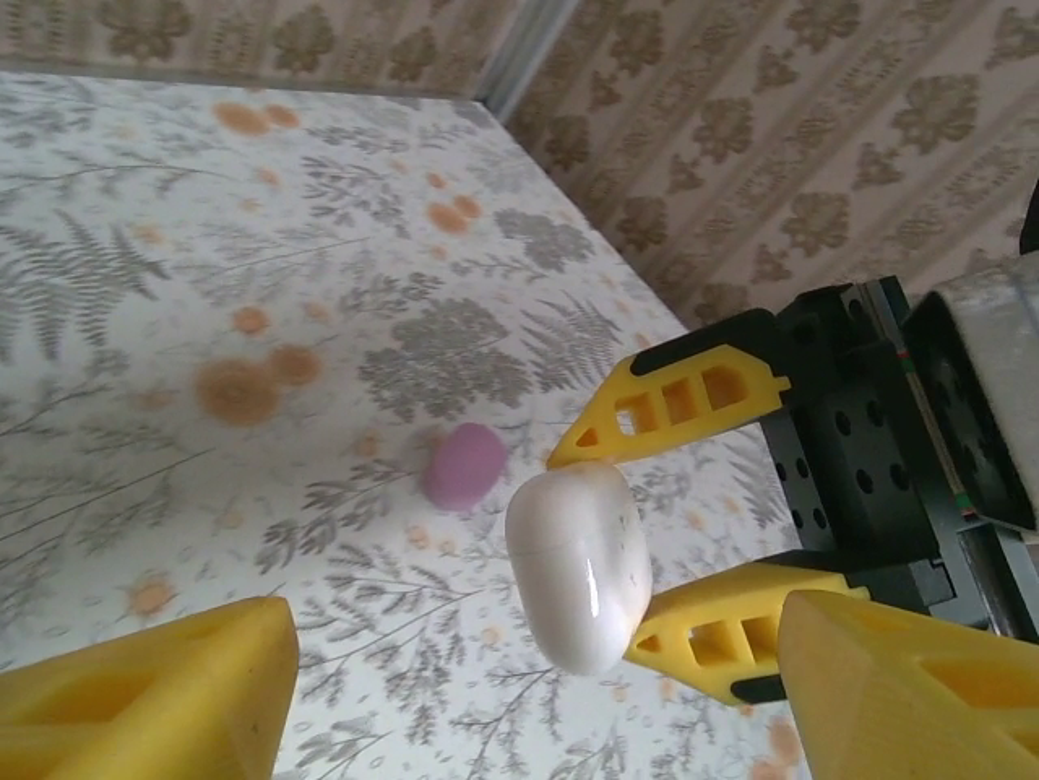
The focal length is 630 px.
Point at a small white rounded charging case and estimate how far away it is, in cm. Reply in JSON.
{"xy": [578, 553], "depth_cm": 12.9}
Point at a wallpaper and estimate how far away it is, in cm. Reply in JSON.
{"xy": [767, 150], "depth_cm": 65.5}
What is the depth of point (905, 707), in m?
0.065
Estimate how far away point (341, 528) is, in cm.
33.8
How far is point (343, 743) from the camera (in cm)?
27.7
